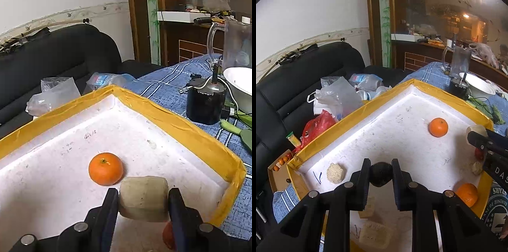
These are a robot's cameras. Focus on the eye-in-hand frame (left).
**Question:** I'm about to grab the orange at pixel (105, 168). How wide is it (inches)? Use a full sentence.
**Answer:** A gripper closing on the orange at pixel (105, 168) needs an opening of about 1.5 in.

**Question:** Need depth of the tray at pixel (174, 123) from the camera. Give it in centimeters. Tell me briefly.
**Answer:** The tray at pixel (174, 123) sits 20.9 cm from the camera.

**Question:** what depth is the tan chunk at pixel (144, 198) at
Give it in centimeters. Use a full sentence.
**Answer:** The range from the camera to the tan chunk at pixel (144, 198) is 10.8 cm.

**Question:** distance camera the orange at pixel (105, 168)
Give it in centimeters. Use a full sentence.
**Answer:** The z-distance from the camera to the orange at pixel (105, 168) is 17.4 cm.

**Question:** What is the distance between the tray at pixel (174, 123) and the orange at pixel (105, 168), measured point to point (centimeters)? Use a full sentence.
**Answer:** As the crow flies, the tray at pixel (174, 123) to the orange at pixel (105, 168) is 9.4 cm.

